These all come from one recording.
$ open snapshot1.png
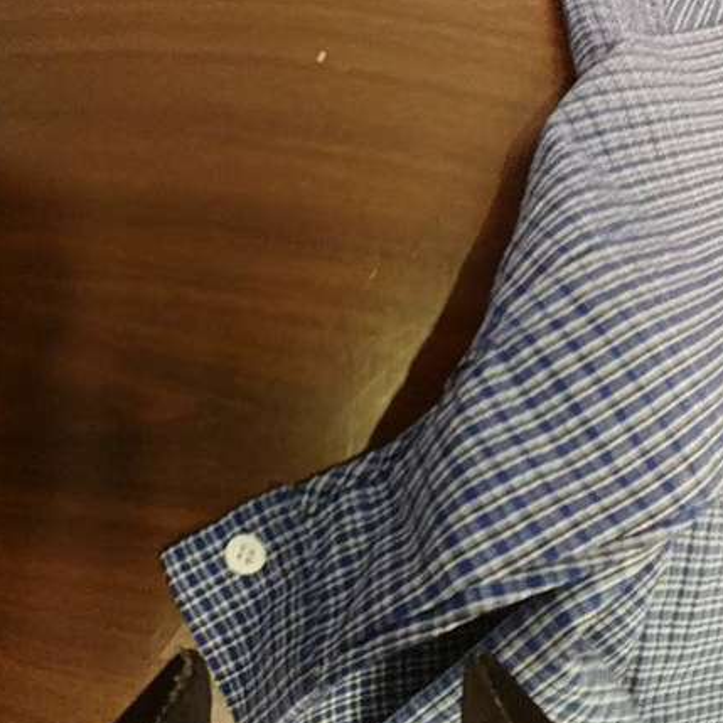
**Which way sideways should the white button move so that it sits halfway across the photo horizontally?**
Right

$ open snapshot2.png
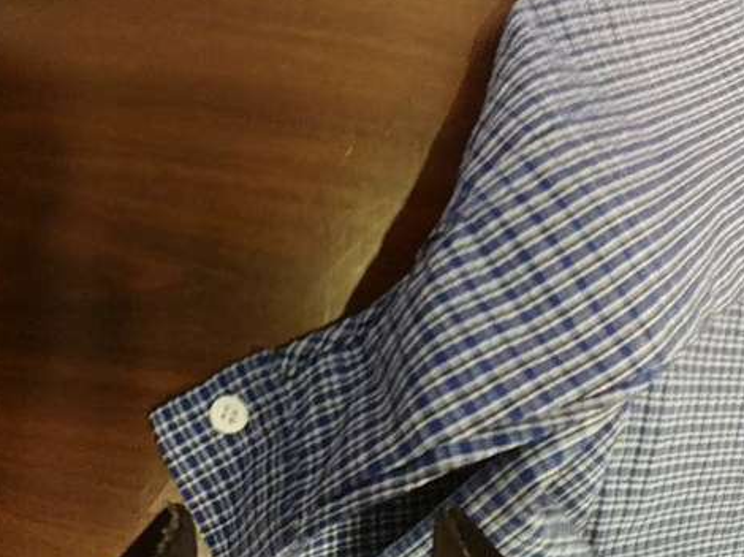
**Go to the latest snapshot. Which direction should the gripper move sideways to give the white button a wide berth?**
Right

